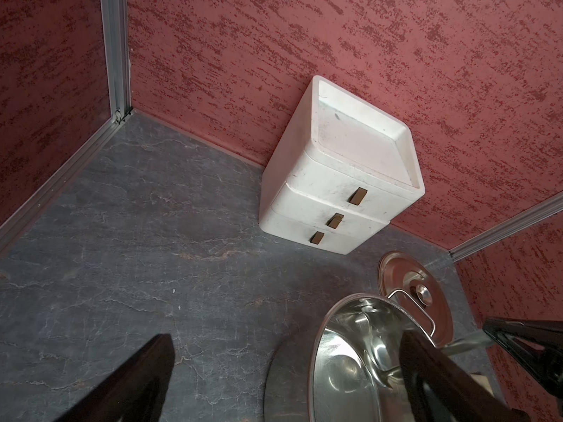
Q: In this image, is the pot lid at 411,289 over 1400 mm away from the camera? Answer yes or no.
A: No
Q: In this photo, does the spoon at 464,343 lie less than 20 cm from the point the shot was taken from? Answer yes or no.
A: No
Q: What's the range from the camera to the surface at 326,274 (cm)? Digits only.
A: 57.9
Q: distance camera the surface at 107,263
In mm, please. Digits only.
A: 399
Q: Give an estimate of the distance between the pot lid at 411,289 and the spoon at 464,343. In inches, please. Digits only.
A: 14.5
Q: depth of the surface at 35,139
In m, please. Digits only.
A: 0.408
